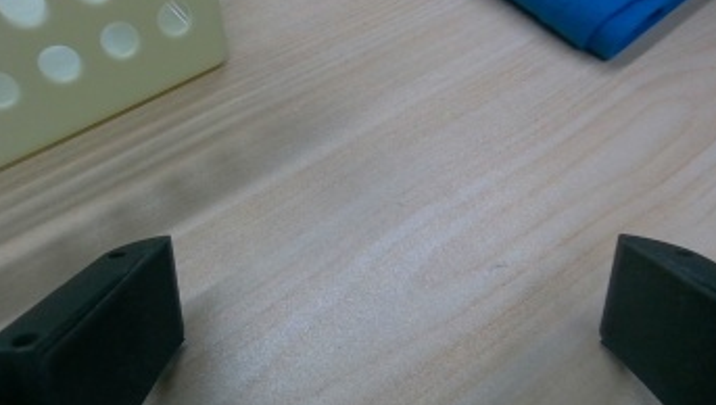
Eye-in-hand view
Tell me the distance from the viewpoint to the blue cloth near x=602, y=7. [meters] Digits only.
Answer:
0.144
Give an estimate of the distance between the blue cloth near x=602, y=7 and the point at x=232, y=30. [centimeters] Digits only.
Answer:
11.9
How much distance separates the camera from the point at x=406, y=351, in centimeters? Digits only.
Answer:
9.4
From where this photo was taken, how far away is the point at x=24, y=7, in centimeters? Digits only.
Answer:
9.8
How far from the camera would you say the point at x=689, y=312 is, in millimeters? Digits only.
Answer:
66
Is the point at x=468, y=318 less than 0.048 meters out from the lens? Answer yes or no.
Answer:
No
